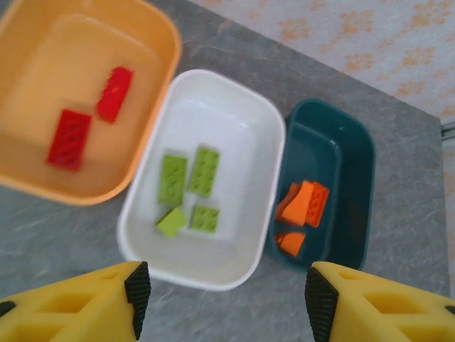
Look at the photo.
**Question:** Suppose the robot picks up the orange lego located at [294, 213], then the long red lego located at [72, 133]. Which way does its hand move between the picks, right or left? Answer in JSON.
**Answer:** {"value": "left"}

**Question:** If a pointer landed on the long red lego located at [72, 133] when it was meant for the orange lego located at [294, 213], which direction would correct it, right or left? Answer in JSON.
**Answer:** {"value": "right"}

